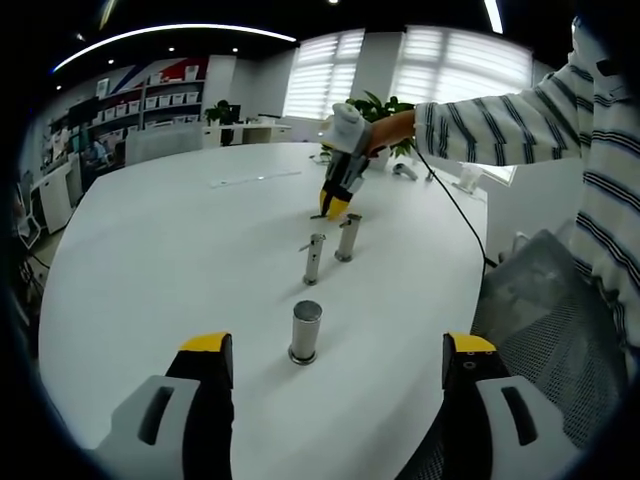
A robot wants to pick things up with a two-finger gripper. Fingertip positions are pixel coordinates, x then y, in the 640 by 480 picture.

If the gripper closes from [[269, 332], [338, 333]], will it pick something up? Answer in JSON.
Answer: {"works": true}

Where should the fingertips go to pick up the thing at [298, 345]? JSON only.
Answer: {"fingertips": [[278, 329], [331, 338]]}

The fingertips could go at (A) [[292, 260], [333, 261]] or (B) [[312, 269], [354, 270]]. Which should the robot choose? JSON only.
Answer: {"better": "A", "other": "slips"}

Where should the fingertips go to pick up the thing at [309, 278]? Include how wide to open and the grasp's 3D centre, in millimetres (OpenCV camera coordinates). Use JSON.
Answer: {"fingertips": [[291, 251], [335, 268]], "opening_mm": 55, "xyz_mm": [-23, 17, 232]}

